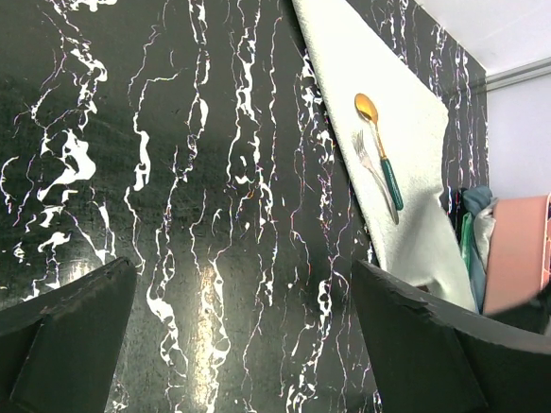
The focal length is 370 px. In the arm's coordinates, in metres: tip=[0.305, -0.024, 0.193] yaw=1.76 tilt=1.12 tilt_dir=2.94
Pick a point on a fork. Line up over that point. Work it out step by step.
Fork: pixel (358, 144)
Going straight down, the gripper lands at: (102, 261)
Offset right in the image ≈ 0.334 m
Offset up in the image ≈ 0.167 m
Image right, in the arm's axes = (cos(yaw), sin(yaw)) = (cos(1.76), sin(1.76)) = (-0.188, 0.982)
Image up, in the arm's axes = (-sin(yaw), cos(yaw)) = (-0.982, -0.188)
Move = offset right · image right + offset up · image up = 0.334 · (-0.188, 0.982) + 0.167 · (-0.982, -0.188) = (-0.227, 0.297) m
New position = tip + move = (0.305, -0.024) + (-0.227, 0.297) = (0.078, 0.273) m
Length of the move = √((-0.227)² + 0.297²) = 0.374 m
Lined up already (within 0.02 m)? 0.374 ≥ 0.02, so no
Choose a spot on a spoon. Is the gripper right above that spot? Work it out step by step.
Spoon: pixel (365, 106)
Going straight down, the gripper lands at: (102, 261)
Offset right in the image ≈ 0.346 m
Offset up in the image ≈ 0.225 m
Image right, in the arm's axes = (cos(yaw), sin(yaw)) = (cos(1.76), sin(1.76)) = (-0.188, 0.982)
Image up, in the arm's axes = (-sin(yaw), cos(yaw)) = (-0.982, -0.188)
Move = offset right · image right + offset up · image up = 0.346 · (-0.188, 0.982) + 0.225 · (-0.982, -0.188) = (-0.286, 0.297) m
New position = tip + move = (0.305, -0.024) + (-0.286, 0.297) = (0.019, 0.273) m
Length of the move = √((-0.286)² + 0.297²) = 0.412 m
Lined up (within 0.02 m)? 0.412 ≥ 0.02, so no
